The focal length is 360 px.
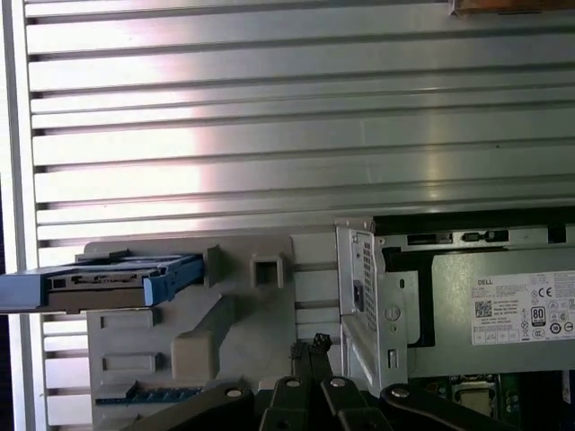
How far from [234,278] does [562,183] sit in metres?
0.363

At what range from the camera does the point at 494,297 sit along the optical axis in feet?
0.711

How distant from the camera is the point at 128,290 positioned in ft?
0.725

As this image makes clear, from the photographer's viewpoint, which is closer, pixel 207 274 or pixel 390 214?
pixel 207 274

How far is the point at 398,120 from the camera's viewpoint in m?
0.375

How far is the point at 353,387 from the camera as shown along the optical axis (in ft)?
0.359

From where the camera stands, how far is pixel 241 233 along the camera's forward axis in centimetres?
37.6

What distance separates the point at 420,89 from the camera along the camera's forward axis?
14.76 inches

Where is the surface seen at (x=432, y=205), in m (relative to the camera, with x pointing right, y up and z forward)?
(0.154, 0.015, 0.376)

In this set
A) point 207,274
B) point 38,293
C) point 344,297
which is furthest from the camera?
point 344,297

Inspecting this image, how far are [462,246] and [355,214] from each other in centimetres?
17.2

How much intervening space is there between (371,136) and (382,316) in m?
0.226

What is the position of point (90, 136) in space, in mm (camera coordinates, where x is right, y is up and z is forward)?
(-211, 89, 376)

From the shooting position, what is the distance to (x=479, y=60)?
37.5 centimetres

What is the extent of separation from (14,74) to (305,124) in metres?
0.317

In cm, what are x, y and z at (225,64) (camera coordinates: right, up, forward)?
(-6.5, 16.5, 37.5)

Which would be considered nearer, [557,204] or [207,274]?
[207,274]

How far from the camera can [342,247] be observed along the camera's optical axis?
364 millimetres

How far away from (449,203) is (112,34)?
401mm

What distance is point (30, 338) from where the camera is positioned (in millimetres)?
377

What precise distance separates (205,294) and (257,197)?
0.372ft

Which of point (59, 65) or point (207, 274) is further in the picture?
point (59, 65)

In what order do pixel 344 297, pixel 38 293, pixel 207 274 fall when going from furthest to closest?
pixel 344 297
pixel 207 274
pixel 38 293
